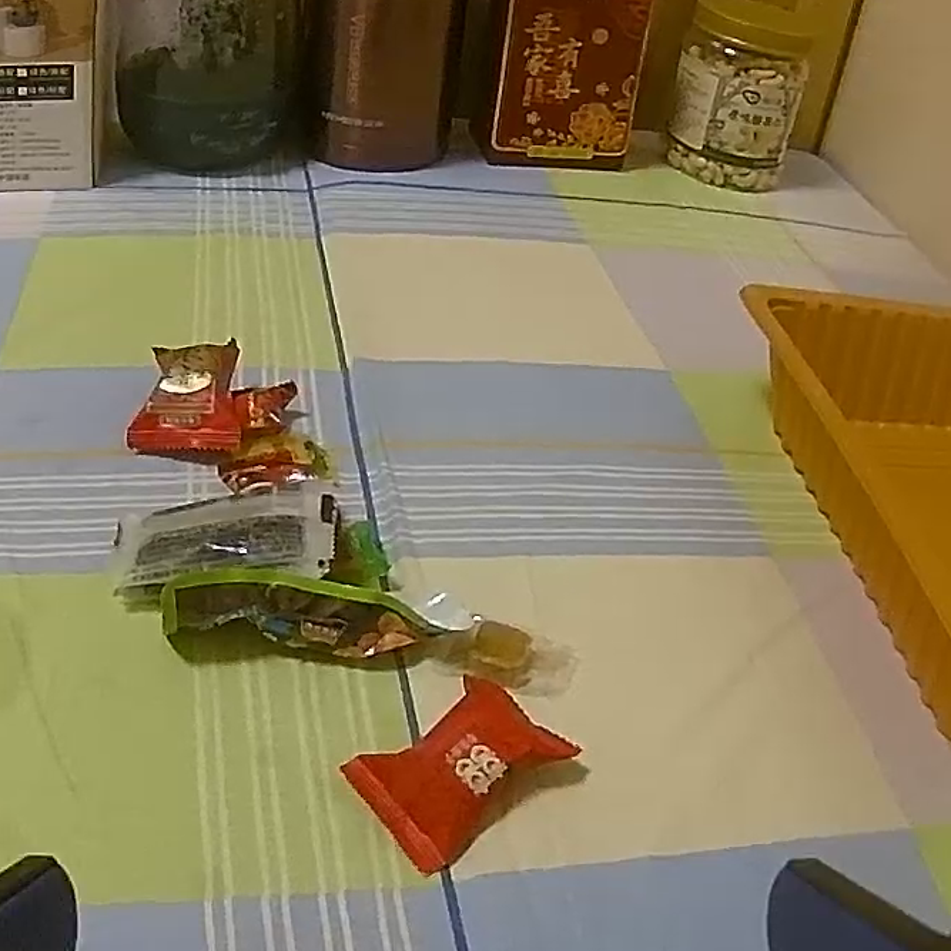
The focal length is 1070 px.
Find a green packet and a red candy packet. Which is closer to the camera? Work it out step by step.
Green packet: at (312, 616), depth ≈ 37.8 cm
Red candy packet: at (194, 411), depth ≈ 45.4 cm
Depths: 37.8 < 45.4
Closer to the camera: green packet
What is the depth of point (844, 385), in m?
0.529
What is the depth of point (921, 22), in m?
0.678
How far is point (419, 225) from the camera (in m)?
0.648
